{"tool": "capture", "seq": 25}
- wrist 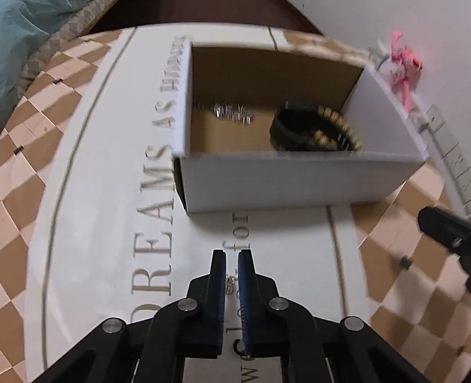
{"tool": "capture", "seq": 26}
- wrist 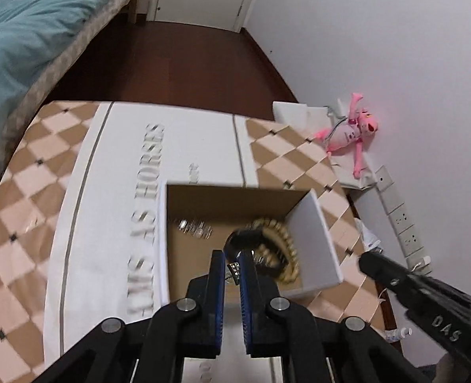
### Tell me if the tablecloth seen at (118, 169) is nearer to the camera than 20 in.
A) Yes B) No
A)

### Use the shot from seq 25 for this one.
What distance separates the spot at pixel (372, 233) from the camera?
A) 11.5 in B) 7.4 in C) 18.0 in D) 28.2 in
B)

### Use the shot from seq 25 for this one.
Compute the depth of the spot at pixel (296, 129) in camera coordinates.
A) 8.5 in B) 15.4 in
A)

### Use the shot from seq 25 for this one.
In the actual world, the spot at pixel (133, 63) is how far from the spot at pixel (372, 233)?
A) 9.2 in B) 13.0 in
B)

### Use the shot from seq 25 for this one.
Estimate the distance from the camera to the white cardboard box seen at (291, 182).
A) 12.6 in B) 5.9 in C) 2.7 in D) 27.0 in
B)

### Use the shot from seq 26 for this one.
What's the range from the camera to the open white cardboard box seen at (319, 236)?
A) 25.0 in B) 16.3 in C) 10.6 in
C)

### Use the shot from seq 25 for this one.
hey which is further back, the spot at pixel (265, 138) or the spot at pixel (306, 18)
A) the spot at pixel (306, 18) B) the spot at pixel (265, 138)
A)

